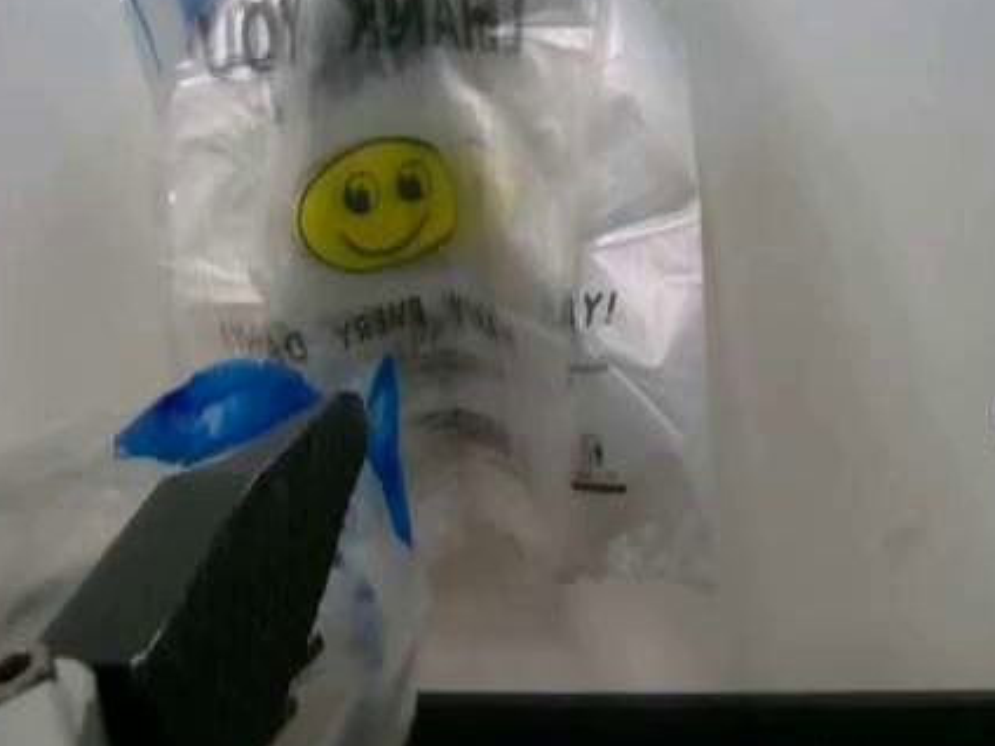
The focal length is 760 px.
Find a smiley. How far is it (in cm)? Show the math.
Position in the image: (376, 209)
Edge pixels: (299, 231), (452, 179)
Span in pixels = sqrt((452 - 299)^2 + (231 - 179)^2) = 162 px
Real span: about 9.5 cm
Distance from the camera = focal length * real span / span in pixels = 760 * 9.5 / 162 = 44.6 cm
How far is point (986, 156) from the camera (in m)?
0.473
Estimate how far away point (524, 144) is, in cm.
42.5
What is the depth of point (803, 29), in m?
0.461
